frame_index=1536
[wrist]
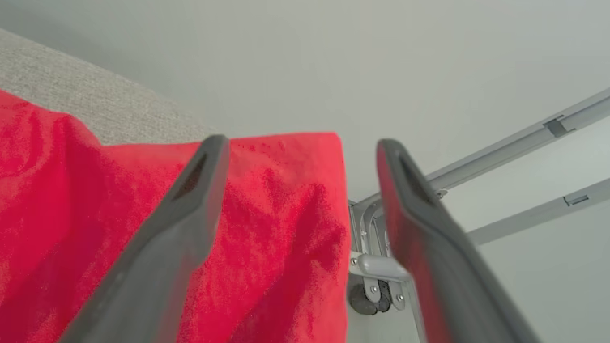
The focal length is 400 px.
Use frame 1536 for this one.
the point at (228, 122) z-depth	621 millimetres
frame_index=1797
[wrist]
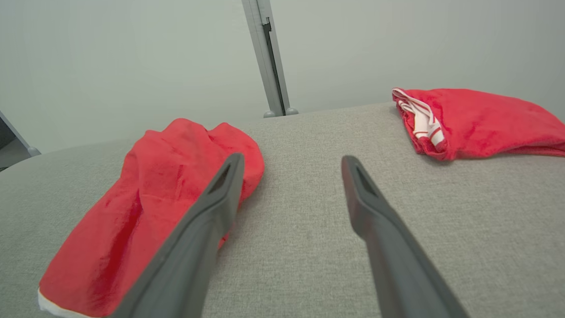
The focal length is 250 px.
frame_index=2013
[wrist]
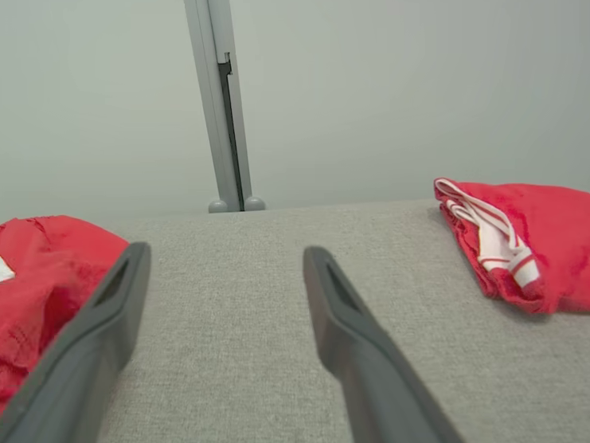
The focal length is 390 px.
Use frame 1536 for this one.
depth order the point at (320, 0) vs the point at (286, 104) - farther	the point at (286, 104)
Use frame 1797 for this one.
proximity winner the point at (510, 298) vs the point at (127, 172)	the point at (510, 298)
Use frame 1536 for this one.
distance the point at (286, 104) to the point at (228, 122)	98 millimetres
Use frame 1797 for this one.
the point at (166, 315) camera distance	54 millimetres
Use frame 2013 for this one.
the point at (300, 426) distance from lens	205 millimetres
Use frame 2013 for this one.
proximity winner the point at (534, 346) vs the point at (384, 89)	the point at (534, 346)
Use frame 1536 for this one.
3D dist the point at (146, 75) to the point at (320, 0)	254 millimetres
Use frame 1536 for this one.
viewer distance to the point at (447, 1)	460 millimetres
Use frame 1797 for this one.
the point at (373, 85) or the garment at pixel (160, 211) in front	the garment at pixel (160, 211)
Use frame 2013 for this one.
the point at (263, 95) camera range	639 millimetres
